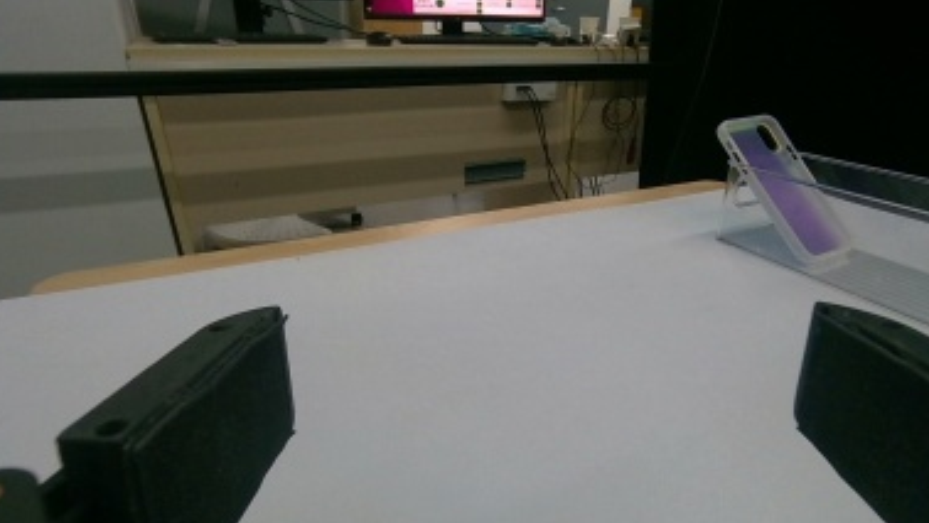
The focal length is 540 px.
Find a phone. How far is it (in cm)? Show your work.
Pixel: (753, 138)
Edge pixels: (739, 119), (833, 260)
Span in the image = √((833 - 739)² + (260 - 119)²) = 169 px
True span ≈ 15.3 cm
Distance from the camera = focal length × true span / span in the image = 540 × 15.3 / 169 = 48.9 cm
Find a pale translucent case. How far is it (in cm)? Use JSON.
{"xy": [925, 224], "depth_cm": 40.9}
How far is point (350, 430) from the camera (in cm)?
25.5
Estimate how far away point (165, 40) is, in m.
1.305
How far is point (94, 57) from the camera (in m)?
1.087
